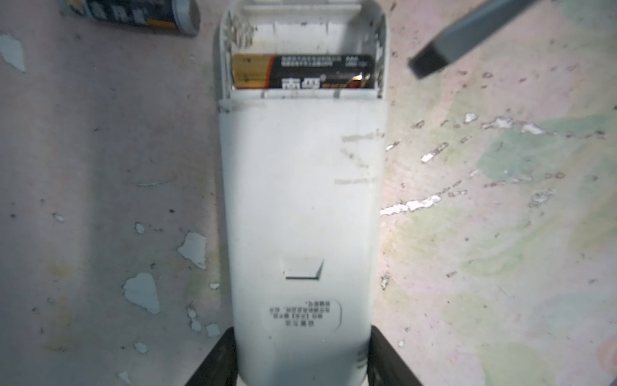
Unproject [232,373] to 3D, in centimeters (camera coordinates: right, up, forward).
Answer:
(-2.5, -5.7, 8.1)

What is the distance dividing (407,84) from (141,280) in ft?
0.461

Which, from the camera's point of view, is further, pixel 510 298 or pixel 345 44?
pixel 510 298

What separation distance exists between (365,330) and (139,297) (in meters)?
0.107

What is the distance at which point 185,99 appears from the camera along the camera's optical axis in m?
0.083

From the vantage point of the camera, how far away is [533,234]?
0.095 meters

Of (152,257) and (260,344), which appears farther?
(152,257)

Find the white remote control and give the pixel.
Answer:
(300, 200)

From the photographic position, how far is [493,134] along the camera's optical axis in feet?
0.279

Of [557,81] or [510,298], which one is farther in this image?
[510,298]

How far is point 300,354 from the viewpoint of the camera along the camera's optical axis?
80mm

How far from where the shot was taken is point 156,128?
8.6 cm

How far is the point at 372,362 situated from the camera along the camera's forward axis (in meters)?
0.080

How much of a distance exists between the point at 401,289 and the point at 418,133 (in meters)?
0.066

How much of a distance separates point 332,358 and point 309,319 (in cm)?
1.8

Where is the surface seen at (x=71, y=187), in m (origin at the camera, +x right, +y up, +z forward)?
(-0.098, 0.010, 0.093)

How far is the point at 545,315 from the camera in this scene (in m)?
0.106

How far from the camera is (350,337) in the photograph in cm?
8.0
